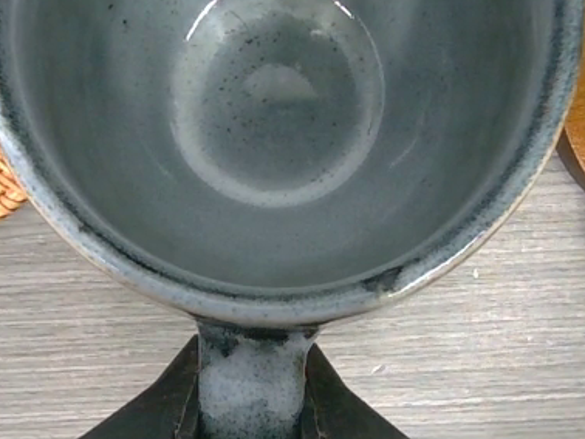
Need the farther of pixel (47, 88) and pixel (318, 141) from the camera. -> pixel (318, 141)
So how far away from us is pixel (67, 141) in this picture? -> about 0.09 metres
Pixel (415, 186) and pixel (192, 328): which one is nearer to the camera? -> pixel (415, 186)
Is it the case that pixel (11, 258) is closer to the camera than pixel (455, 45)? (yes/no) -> no
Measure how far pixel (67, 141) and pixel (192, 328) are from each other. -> about 0.10 metres
